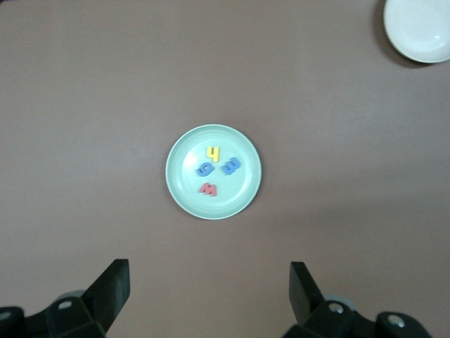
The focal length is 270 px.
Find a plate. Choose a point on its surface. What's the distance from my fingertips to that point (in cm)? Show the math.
Where the fingertips would meet: at (210, 275), depth: about 16.4 cm
Plate: at (213, 165), depth: about 59.2 cm
Forward = object depth - fingertip depth = 59.2 - 16.4 = 42.8 cm
Right of the fingertips: about -2.0 cm
Down from the fingertips: about -7.5 cm
Distance = sqrt(forward^2 + right^2 + down^2) = sqrt(42.8^2 + (-2.0)^2 + (-7.5)^2) = 43.5 cm
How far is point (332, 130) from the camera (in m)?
0.60
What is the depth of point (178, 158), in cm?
58.5
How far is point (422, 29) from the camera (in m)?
0.59
